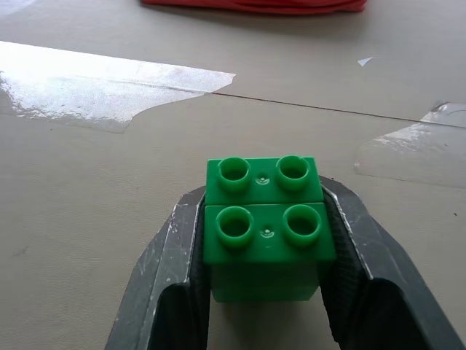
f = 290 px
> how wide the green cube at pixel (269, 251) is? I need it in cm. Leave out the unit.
3.1
